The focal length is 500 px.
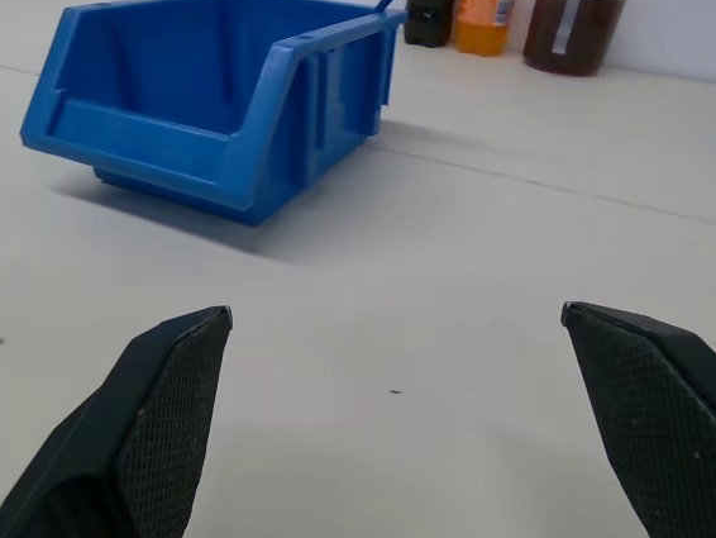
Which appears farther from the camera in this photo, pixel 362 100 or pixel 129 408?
pixel 362 100

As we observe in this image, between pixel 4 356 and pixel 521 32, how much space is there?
605 millimetres

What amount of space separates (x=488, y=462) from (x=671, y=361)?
0.209ft

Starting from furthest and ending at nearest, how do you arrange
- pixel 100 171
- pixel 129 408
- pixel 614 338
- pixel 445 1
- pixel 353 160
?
1. pixel 445 1
2. pixel 353 160
3. pixel 100 171
4. pixel 614 338
5. pixel 129 408

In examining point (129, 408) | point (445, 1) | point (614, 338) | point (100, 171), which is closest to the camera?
point (129, 408)

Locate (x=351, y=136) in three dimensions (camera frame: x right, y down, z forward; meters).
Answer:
(-0.004, -0.076, 0.289)

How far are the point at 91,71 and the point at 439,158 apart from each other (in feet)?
0.631

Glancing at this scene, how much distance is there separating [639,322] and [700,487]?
0.028 metres

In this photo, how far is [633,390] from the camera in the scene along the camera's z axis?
7.8 cm

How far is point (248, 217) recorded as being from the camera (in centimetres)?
21.9

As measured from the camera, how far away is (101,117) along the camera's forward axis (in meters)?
0.207

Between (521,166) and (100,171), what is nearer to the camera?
(100,171)

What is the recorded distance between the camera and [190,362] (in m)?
0.078

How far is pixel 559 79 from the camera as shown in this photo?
50.6cm

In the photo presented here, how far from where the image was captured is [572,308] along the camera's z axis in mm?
100

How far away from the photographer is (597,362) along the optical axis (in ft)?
0.294

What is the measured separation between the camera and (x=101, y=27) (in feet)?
0.749

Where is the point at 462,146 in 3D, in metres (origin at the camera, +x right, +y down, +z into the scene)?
(0.068, -0.079, 0.326)

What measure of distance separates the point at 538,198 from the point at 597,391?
200 millimetres

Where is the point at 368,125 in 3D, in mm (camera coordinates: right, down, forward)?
(7, -85, 297)

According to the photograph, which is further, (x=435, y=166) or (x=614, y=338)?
(x=435, y=166)

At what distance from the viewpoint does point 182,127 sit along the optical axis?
0.652 ft
